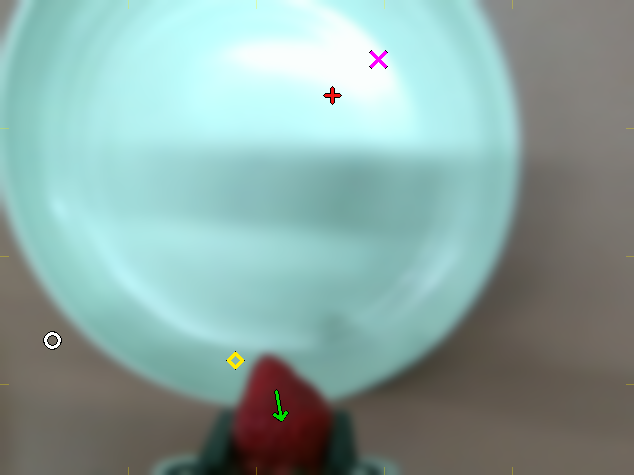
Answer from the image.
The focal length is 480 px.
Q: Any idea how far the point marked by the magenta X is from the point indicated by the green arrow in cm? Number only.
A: 13.5
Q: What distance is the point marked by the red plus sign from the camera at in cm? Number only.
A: 19.0
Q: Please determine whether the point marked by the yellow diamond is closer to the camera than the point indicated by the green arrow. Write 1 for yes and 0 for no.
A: 0
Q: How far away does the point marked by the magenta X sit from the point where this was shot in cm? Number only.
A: 18.4
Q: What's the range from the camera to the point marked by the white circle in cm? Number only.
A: 23.7
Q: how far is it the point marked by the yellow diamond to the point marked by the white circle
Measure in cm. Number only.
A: 10.1
